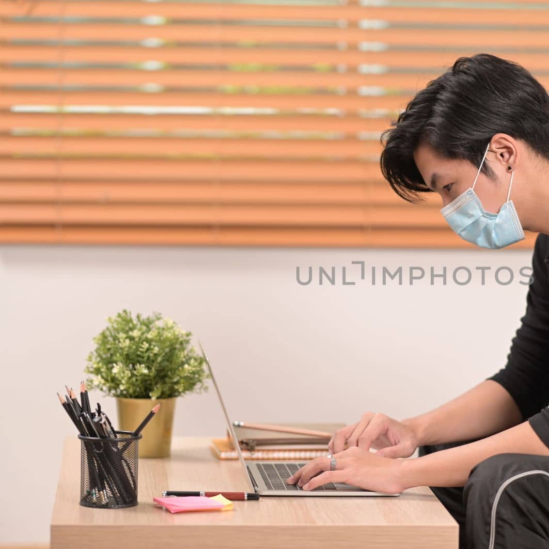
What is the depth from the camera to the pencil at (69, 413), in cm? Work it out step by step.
Edge pixels: (58, 393), (83, 433)
Actual span across the view ≈ 7.1 cm
Span in the image = √((83 − 58)² + (433 − 393)²) = 47 px
Focal length ≈ 2210 px
Depth = focal length × actual span ÷ span in the image = 2210 × 7.1 ÷ 47 = 333.9 cm
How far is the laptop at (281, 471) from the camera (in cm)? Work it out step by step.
Edge pixels: (197, 343), (397, 496)
Actual span across the view ≈ 38.7 cm
Span in the image = √((397 − 197)² + (496 − 343)²) = 252 px
Depth = focal length × actual span ÷ span in the image = 2210 × 38.7 ÷ 252 = 339.4 cm
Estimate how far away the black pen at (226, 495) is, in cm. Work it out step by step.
Edge pixels: (162, 493), (259, 497)
Actual span across the view ≈ 14.5 cm
Span in the image = √((259 − 162)² + (497 − 493)²) = 97 px
Depth = focal length × actual span ÷ span in the image = 2210 × 14.5 ÷ 97 = 330.4 cm
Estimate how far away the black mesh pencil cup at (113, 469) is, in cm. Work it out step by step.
Edge pixels: (117, 431), (117, 508)
Actual span across the view ≈ 11.4 cm
Span in the image = 508 − 431 = 77 px
Depth = focal length × actual span ÷ span in the image = 2210 × 11.4 ÷ 77 = 327.2 cm
